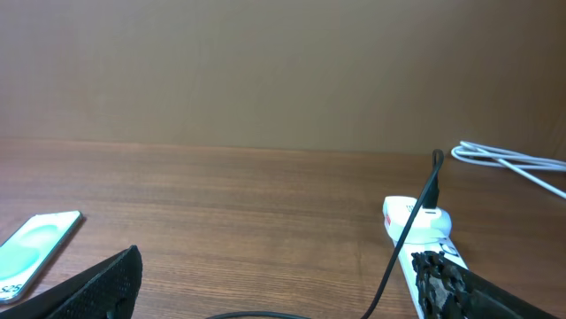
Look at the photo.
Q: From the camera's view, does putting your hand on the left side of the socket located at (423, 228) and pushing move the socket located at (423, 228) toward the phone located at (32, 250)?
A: No
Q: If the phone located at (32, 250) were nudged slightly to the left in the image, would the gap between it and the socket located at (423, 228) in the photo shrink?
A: No
